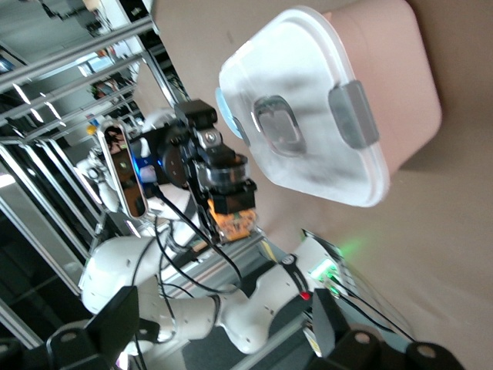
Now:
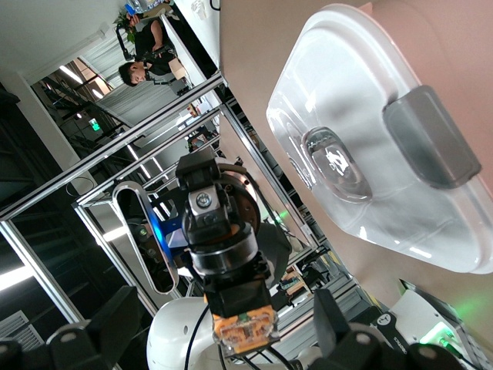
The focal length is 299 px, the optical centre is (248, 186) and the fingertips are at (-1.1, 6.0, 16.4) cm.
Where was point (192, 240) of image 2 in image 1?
[211, 162]
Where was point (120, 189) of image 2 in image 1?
[106, 125]
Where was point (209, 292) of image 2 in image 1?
[215, 199]
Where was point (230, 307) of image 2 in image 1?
[231, 207]
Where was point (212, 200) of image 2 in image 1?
[217, 137]
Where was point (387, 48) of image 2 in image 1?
[338, 49]
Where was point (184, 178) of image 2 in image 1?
[192, 120]
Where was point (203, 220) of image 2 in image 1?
[211, 150]
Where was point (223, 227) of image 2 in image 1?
[232, 155]
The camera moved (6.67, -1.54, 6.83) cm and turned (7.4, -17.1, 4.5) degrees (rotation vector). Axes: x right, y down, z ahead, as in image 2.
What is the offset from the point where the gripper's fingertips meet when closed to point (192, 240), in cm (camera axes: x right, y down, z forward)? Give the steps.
Match in image 1: (211, 162)
Lens distortion: small
Without the rotation = (211, 162) rotated by (-7.4, 17.1, -4.5) degrees = (301, 200)
Disparity in x = 301 - 192 = 109 px
Pixels from centre = 301 - 248 = 53 px
Depth = (focal length × move right - pixels from centre × move ahead) / disparity = (299 × 6.67 - 53 × 6.83) / 109 = (1994.33 - 361.99) / 109 = 1632.34 / 109 = 15.0 cm
Right of the camera = (x - centre x) × depth / focal length = (192 - 248) × 15.0 / 299 = -2.8 cm
Down from the camera = (y - centre y) × depth / focal length = (240 - 186) × 15.0 / 299 = 2.7 cm
From the fingertips = (right, down, depth) - fingertips = (-2.8, 2.7, 15.0) - (-1.1, 6.0, 16.4) = (-1.7, -3.3, -1.4) cm
Between the fingers? no
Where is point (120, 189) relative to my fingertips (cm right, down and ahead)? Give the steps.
Match in image 1: (106, 125)
Lens distortion: small
Without the rotation = (106, 125) rotated by (-7.4, 17.1, -4.5) degrees = (203, 175)
Disparity in x = 203 - 120 = 83 px
Pixels from centre = 203 - 248 = -45 px
Depth = (focal length × move right - pixels from centre × move ahead) / disparity = (299 × 6.67 - (-45) × 6.83) / 83 = (1994.33 - (-307.35)) / 83 = 2301.68 / 83 = 27.7 cm
Right of the camera = (x - centre x) × depth / focal length = (120 - 248) × 27.7 / 299 = -11.9 cm
Down from the camera = (y - centre y) × depth / focal length = (189 - 186) × 27.7 / 299 = 0.3 cm
From the fingertips = (right, down, depth) - fingertips = (-11.9, 0.3, 27.7) - (-1.1, 6.0, 16.4) = (-10.8, -5.7, 11.3) cm
Between the fingers? no
